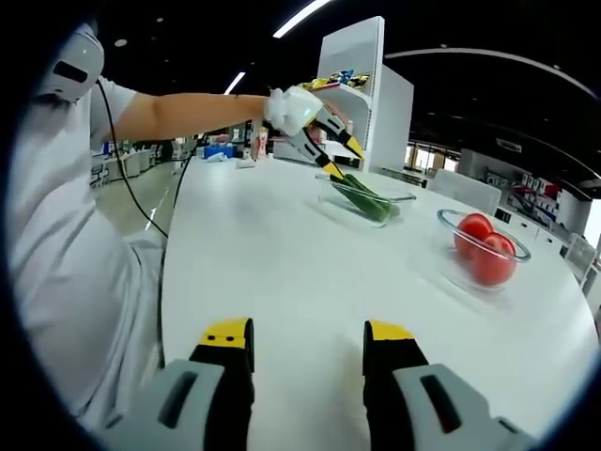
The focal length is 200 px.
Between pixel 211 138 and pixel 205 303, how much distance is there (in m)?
1.552

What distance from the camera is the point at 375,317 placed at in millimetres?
145

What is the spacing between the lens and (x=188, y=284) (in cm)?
14.9

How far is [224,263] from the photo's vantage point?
19.0 cm

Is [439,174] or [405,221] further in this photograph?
[439,174]

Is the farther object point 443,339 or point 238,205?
point 238,205

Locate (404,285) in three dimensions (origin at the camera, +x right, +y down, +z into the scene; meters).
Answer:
(0.099, 0.064, 0.187)

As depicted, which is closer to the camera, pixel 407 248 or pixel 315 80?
pixel 407 248

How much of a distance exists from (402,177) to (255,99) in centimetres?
277.1

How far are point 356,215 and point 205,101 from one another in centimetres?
37.4

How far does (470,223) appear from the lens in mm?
229

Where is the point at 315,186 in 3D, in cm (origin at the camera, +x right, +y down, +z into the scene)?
(1.4, -11.9, 59.9)

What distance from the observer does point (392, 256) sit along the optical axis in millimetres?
244

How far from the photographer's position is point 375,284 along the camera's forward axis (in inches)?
7.35

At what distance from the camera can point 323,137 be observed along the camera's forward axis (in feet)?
3.632

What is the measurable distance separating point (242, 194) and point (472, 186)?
115.9 cm

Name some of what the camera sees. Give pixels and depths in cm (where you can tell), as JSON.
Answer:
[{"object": "white shirt", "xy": [66, 263]}, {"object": "dish", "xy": [394, 195]}, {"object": "tomatoes", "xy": [478, 250]}, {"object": "cucumbers", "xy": [368, 199], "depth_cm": 32.7}]

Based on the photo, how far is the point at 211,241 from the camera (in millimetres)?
226
